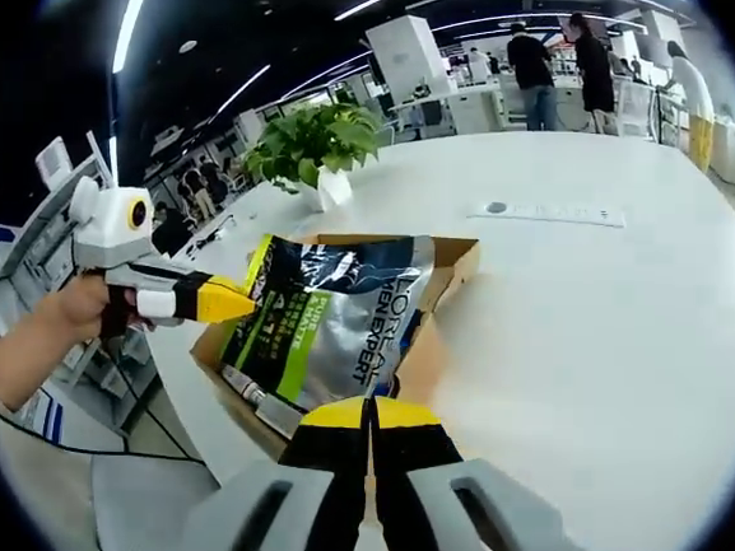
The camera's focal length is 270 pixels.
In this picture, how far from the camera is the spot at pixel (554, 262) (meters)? 0.303 metres
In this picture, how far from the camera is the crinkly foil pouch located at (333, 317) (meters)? 0.170 metres
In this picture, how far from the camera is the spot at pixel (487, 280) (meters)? 0.333 metres
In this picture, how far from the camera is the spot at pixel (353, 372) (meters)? 0.145 metres
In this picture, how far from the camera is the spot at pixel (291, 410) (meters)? 0.216 metres
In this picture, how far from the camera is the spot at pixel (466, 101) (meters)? 2.350 metres
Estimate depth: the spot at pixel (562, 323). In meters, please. 0.239 metres
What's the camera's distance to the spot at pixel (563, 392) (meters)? 0.186 metres
